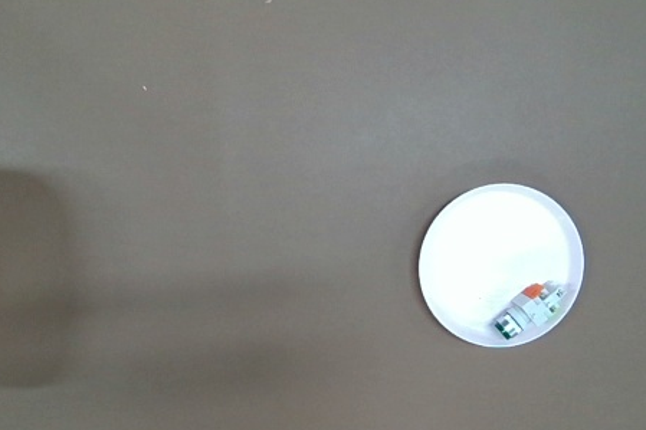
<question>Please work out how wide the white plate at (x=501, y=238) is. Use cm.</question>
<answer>roughly 18.5 cm</answer>
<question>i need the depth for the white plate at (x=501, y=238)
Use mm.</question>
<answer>roughly 630 mm</answer>
